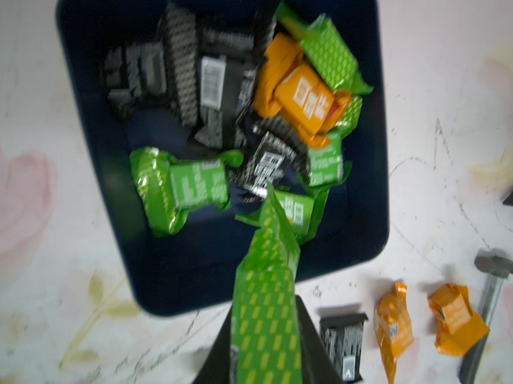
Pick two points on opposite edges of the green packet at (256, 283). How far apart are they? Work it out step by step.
Actual size ≈ 2.0 cm
Edges: (235, 283), (294, 283)
Size in pixels = 294 - 235 = 59 px
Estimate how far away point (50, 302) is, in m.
0.179
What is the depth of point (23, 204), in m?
0.166
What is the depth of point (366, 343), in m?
0.251
